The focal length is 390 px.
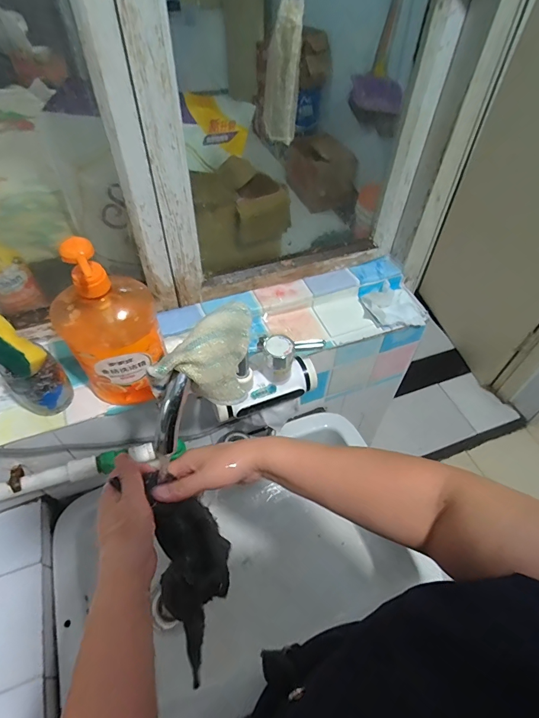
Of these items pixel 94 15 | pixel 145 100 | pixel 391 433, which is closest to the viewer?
pixel 94 15

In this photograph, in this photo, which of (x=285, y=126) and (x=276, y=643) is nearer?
(x=285, y=126)

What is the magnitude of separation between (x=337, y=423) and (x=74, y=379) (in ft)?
1.655

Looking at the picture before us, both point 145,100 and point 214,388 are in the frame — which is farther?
point 145,100

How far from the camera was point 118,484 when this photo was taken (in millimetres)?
391

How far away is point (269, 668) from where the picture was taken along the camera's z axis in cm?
37.7

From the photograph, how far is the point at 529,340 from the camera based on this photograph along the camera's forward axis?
149.9 centimetres

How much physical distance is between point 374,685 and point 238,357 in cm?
34.5

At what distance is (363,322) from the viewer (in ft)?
2.361

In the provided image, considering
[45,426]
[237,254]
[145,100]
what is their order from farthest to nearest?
[237,254] → [45,426] → [145,100]

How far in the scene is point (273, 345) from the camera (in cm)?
55.6

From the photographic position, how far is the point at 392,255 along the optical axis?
2.530 feet

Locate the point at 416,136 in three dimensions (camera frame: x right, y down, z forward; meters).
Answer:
(0.227, -0.345, 0.600)

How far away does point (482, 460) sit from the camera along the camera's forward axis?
152.4cm

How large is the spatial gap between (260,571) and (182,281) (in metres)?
0.607

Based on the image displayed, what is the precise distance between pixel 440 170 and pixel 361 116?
2064 mm

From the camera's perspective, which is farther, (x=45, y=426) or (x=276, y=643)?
(x=276, y=643)

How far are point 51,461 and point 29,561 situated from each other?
16.1 cm

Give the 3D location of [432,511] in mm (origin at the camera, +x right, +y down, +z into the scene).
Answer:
(150, 142, 358)

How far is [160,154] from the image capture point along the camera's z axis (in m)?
0.486

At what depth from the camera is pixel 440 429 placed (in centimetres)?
156.6

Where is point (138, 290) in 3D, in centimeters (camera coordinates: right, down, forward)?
(-16.2, -8.4, 47.7)

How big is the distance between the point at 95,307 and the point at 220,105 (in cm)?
49.5
